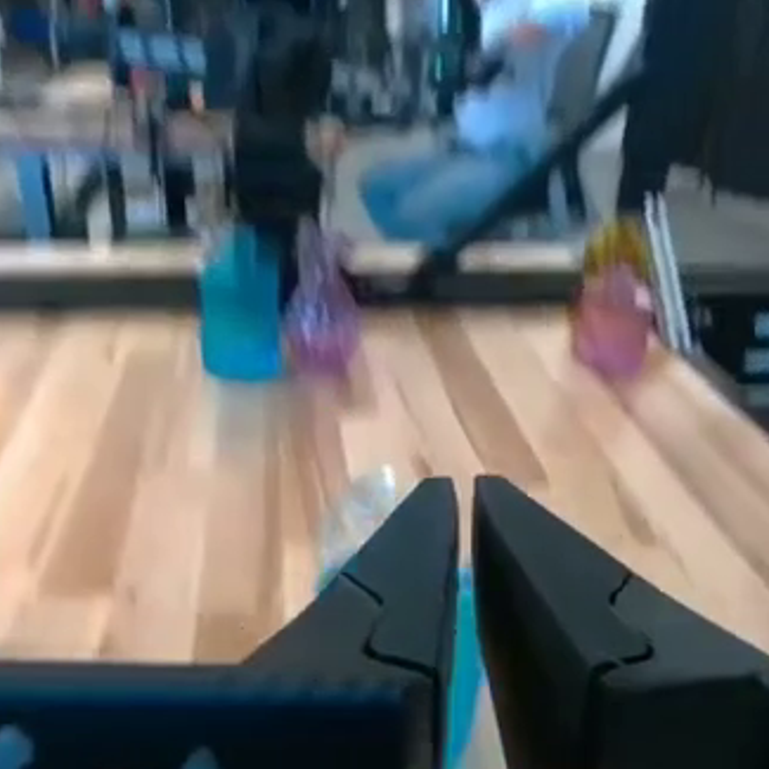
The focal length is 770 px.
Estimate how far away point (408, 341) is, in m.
0.696
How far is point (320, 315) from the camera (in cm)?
61.3
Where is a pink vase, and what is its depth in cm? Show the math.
Position in the image: (614, 311)
Opposite edges: (614, 268), (614, 377)
Size in the image = 377 - 268 = 109 px
Physical size ≈ 9.2 cm
Distance = focal length * physical size / size in the image = 770 * 9.2 / 109 = 65.0 cm
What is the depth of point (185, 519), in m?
0.455
